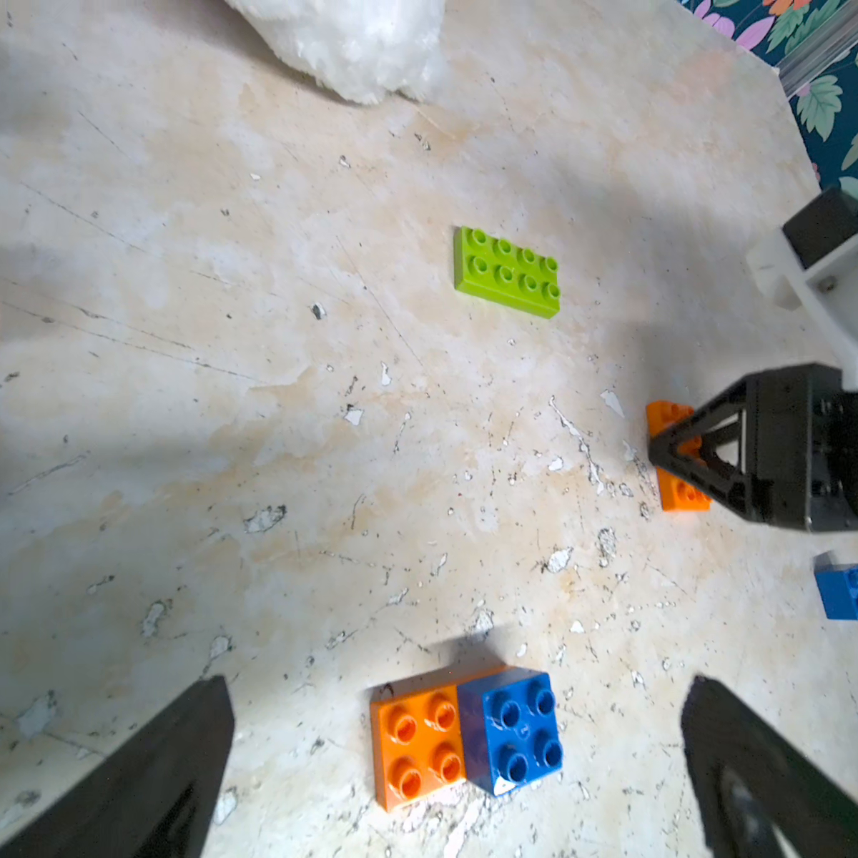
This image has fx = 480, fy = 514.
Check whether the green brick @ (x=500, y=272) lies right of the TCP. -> yes
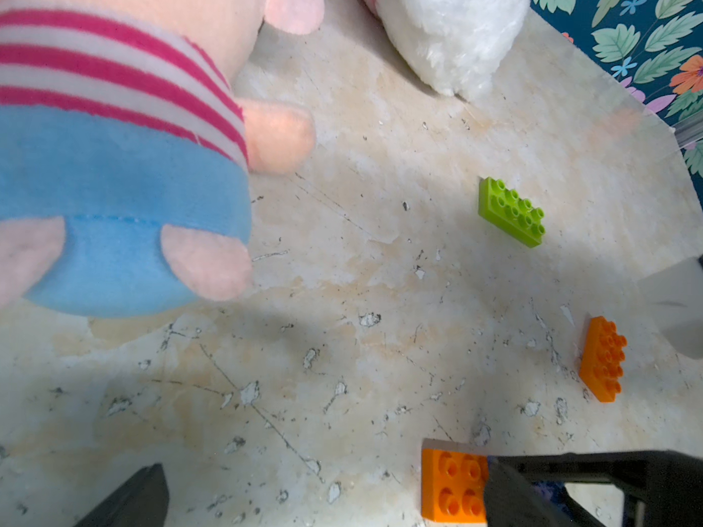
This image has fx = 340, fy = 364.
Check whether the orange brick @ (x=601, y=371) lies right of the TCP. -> yes
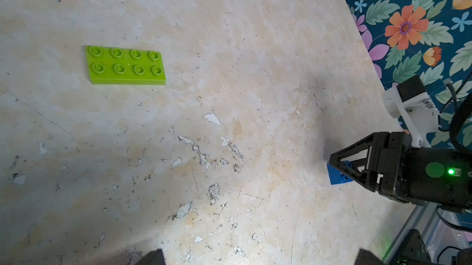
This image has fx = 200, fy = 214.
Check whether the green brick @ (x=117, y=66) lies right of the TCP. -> no
